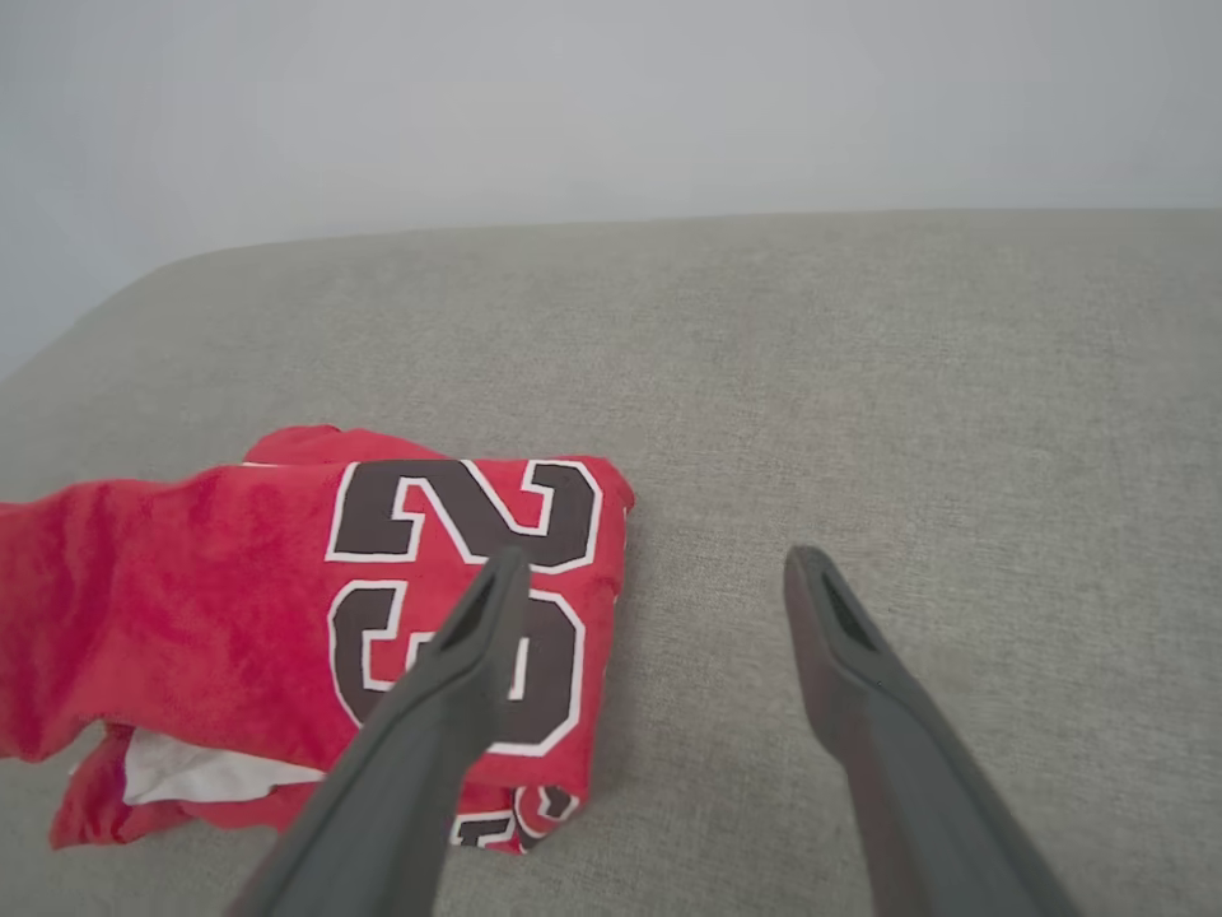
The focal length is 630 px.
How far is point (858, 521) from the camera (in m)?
0.223
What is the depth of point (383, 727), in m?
0.073
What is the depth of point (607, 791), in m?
0.188
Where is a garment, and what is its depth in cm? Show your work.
Location: (205, 613)
Edges: (228, 825), (232, 464)
Apparent span = sqrt((232 - 228)^2 + (825 - 464)^2) = 361 px
Actual span: about 11.5 cm
Depth = focal length * actual span / apparent span = 630 * 11.5 / 361 = 20.1 cm
